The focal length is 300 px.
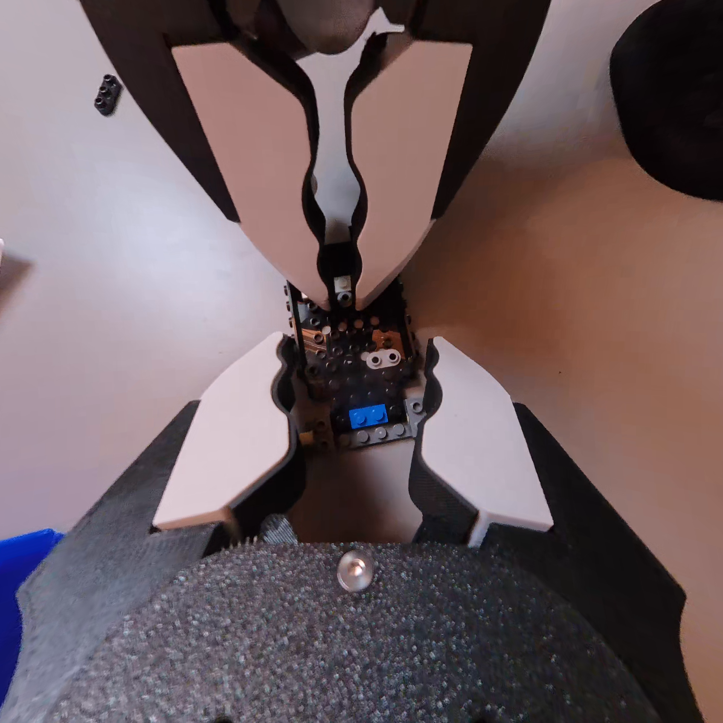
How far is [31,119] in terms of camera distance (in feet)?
0.550

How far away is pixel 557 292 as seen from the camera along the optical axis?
15.3 centimetres

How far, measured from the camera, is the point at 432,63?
68 mm

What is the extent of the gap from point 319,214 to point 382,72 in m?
0.047

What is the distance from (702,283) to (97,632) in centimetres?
25.3

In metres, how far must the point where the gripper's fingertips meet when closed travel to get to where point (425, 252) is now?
0.060

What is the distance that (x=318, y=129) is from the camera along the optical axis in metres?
0.083

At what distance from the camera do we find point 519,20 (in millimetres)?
62

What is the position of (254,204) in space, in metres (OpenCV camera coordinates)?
(-0.032, -0.048, 0.092)

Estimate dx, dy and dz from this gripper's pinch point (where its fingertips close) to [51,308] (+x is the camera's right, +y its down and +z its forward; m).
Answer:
(-0.148, -0.016, 0.003)

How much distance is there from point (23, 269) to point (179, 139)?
0.141 metres

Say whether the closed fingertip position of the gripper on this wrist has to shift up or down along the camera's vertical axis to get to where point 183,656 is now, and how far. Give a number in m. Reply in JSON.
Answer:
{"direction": "down", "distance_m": 0.048}

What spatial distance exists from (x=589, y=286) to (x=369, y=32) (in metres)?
0.199

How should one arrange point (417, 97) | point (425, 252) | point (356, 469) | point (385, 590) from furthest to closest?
point (425, 252), point (356, 469), point (417, 97), point (385, 590)

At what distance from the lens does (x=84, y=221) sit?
0.156 m

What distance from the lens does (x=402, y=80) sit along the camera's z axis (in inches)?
2.75

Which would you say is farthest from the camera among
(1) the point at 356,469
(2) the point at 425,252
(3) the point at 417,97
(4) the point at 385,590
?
(2) the point at 425,252

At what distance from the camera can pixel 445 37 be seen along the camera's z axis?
0.211ft

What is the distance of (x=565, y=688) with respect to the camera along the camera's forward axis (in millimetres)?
38

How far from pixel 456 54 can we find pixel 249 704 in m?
0.118

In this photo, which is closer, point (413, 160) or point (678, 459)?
point (413, 160)

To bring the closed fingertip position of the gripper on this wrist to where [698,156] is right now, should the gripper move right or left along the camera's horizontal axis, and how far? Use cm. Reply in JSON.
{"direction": "right", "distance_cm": 17.2}

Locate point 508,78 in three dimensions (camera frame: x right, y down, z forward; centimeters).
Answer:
(3.4, -6.5, 7.0)

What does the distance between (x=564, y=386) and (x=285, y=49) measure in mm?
163

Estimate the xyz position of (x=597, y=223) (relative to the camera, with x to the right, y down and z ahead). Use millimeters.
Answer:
(125, -73, 161)

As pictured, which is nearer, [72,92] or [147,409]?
[147,409]

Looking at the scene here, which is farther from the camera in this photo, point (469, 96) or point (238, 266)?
point (238, 266)
